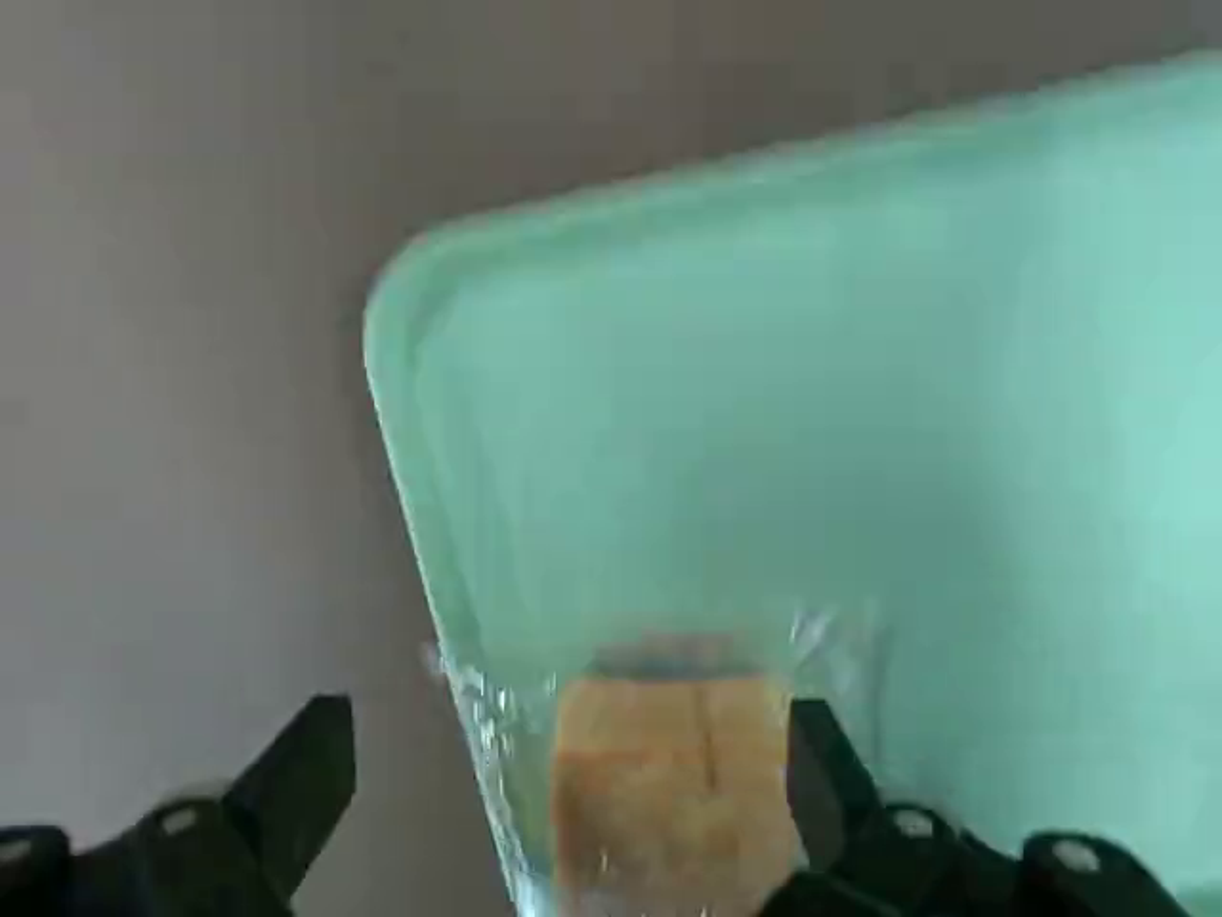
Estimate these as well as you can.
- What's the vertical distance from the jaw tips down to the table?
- 78 mm
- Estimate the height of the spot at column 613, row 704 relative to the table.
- 21 mm
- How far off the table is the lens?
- 223 mm
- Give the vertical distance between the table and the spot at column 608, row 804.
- 39 mm
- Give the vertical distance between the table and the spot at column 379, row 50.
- 0 mm
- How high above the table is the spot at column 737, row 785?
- 39 mm
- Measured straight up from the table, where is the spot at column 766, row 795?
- 40 mm
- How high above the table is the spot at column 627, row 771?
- 38 mm
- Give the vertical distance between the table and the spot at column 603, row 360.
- 0 mm
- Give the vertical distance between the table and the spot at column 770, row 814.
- 40 mm
